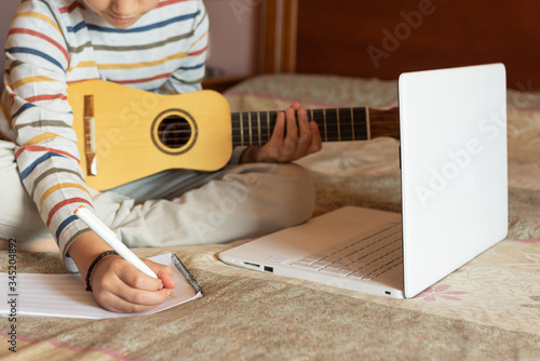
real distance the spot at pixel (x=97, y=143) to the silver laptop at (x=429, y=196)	59.5 centimetres.
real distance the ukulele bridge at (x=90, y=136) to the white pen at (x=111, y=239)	40.4 centimetres.
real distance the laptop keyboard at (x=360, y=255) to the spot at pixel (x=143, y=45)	55.0 centimetres.
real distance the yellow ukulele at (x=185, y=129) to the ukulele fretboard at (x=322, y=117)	24.2 centimetres.
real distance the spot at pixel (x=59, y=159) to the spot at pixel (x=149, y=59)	32.6 centimetres.
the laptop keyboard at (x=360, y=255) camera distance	134.5 centimetres.
